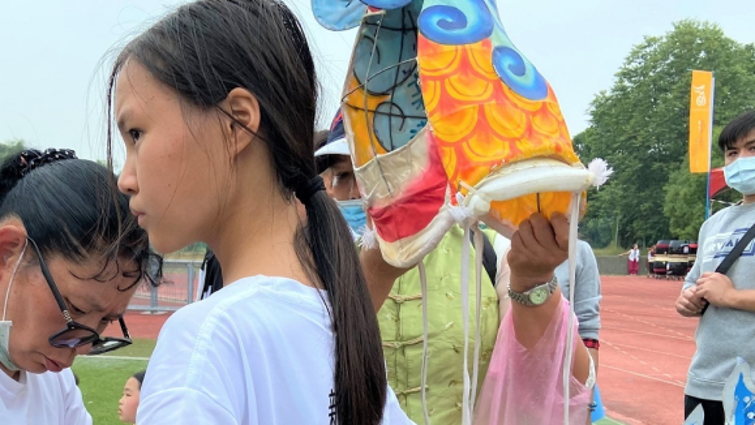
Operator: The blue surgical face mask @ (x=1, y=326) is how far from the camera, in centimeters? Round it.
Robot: Approximately 109 centimeters
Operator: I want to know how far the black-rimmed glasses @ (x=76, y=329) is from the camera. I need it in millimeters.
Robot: Approximately 1104 millimeters
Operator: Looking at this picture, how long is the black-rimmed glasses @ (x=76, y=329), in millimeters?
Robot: Approximately 140 millimeters
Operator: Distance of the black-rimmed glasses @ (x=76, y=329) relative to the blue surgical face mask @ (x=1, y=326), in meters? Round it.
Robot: Approximately 0.07 meters
